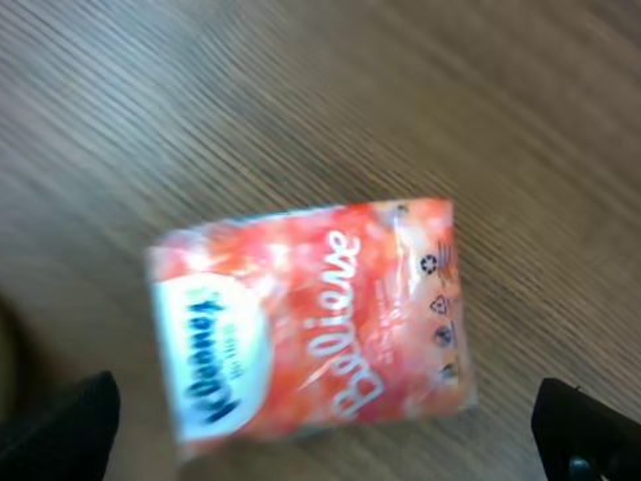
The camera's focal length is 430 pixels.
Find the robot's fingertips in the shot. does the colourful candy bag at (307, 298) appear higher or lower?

higher

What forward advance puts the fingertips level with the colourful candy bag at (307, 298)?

1.2 centimetres

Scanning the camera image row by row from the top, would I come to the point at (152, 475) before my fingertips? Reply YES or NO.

NO

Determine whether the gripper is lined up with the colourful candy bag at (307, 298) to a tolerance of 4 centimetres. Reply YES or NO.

YES

